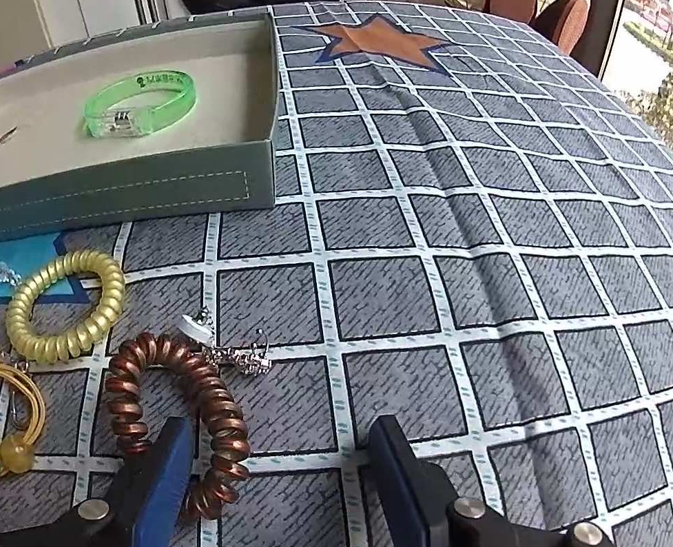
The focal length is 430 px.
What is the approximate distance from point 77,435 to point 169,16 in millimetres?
1302

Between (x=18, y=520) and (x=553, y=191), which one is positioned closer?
(x=18, y=520)

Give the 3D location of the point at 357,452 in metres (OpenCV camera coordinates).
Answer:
(0.007, 0.054, 0.121)

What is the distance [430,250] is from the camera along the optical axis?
0.176 metres

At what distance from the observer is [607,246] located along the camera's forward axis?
18.9 centimetres

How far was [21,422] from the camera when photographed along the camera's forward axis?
4.60 inches

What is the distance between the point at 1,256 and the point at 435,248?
21.2cm

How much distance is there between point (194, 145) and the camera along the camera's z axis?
220 mm

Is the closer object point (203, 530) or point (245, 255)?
point (203, 530)

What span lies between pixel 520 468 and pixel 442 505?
0.193 ft

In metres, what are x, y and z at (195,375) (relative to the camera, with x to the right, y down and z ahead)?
(-0.044, 0.032, 0.125)

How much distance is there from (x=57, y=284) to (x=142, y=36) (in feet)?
0.812

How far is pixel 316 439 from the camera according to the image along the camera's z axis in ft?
0.403

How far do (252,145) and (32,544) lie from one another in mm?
151

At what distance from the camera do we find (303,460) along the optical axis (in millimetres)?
118

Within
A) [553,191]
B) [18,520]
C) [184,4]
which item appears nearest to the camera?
[18,520]

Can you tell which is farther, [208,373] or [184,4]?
[184,4]

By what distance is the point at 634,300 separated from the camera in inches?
6.60

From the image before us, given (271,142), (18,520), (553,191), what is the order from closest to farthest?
1. (18,520)
2. (271,142)
3. (553,191)

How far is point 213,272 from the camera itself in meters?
0.162

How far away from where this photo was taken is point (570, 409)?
0.132m

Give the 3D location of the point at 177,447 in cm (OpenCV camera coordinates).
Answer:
(-3.9, 4.3, 9.3)

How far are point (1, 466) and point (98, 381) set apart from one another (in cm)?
4.9
